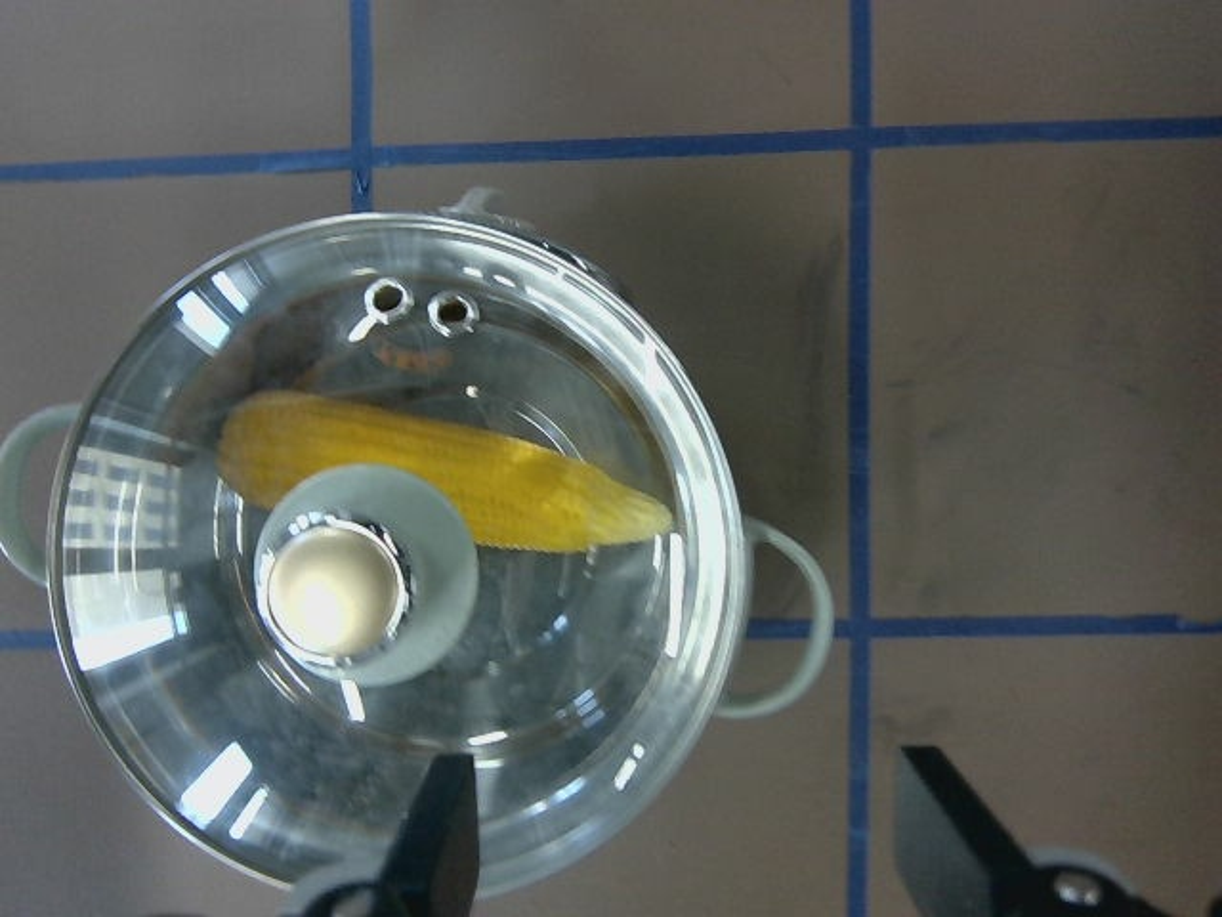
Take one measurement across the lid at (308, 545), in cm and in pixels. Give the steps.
True size ≈ 23.8 cm
Edges: (53, 531), (743, 570)
Apparent size = √((743 − 53)² + (570 − 531)²) = 691 px
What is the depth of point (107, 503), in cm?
31.3
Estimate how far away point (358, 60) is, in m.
0.429
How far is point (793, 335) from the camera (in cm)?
42.5
